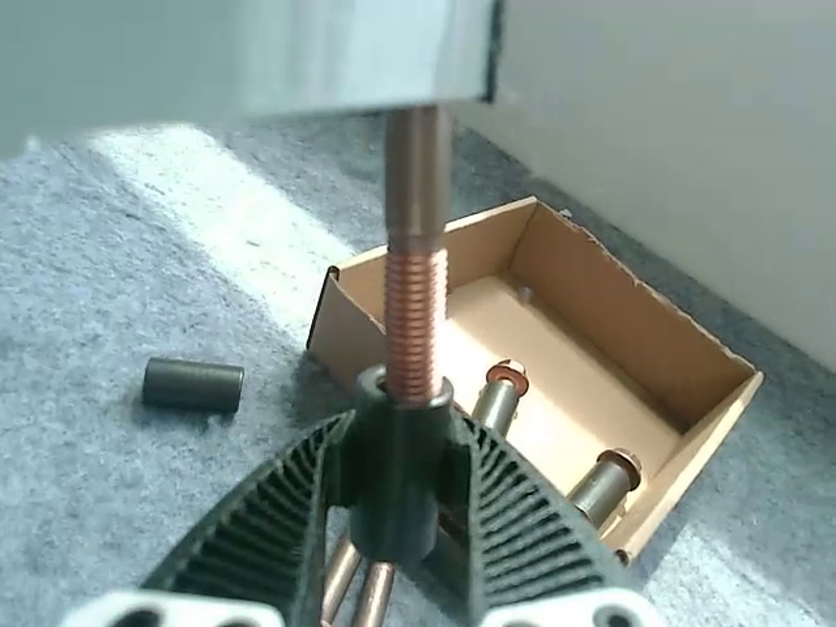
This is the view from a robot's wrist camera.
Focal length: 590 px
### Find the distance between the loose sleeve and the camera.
Maybe 22.1 centimeters.

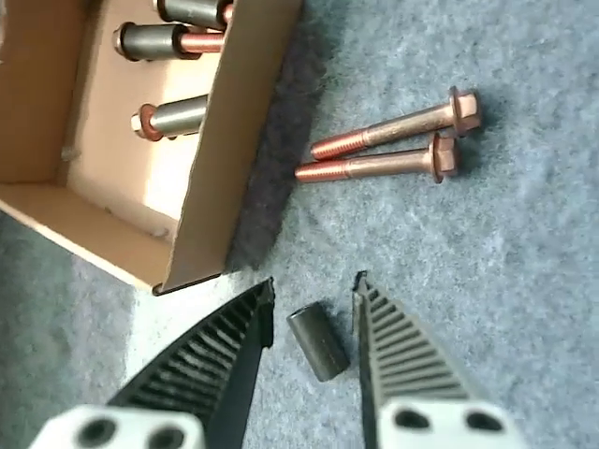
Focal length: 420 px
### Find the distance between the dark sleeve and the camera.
Maybe 19.9 centimeters.

